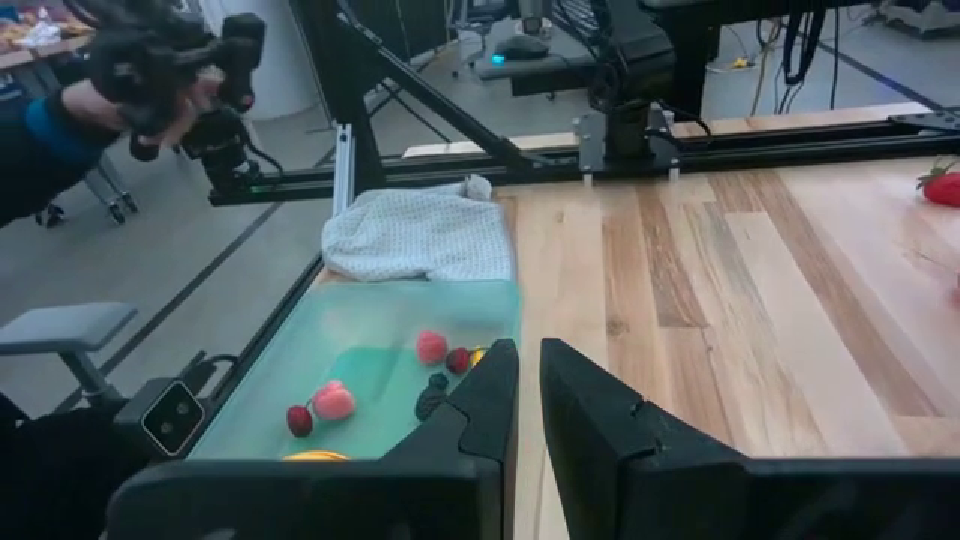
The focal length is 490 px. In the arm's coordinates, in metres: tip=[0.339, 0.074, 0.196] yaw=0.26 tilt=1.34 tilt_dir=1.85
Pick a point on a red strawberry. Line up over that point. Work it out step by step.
Red strawberry: at (297, 413)
Where the gripper would land: below the picture
Error right in the picture ≈ -0.173 m
Error up in the picture ≈ 0.165 m
Picture right, in the arm's axes = (cos(yaw), sin(yaw)) = (cos(0.26), sin(0.26)) = (0.966, 0.257)
Picture up, in the arm's axes = (-sin(yaw), cos(yaw)) = (-0.257, 0.966)
Move = error right × picture right + error up × picture up = -0.173 × (0.966, 0.257) + 0.165 × (-0.257, 0.966) = (-0.210, 0.115) m
New position = tip + move = (0.339, 0.074) + (-0.210, 0.115) = (0.129, 0.189) m
Length of the move = √((-0.210)² + 0.115²) = 0.239 m
Lined up already (within 0.02 m)? 0.239 ≥ 0.02, so no
